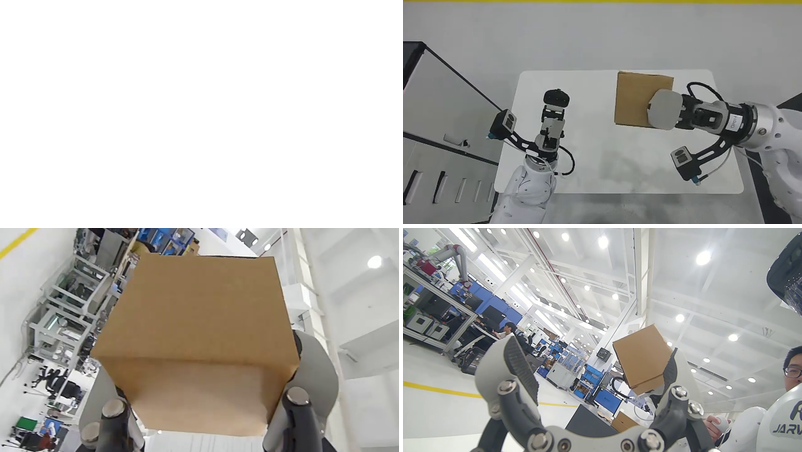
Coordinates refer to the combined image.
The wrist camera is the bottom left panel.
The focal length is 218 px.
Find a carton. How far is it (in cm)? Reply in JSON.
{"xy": [196, 321], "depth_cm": 9.0}
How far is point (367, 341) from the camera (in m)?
4.273
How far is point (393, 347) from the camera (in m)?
3.967
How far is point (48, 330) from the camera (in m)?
3.355
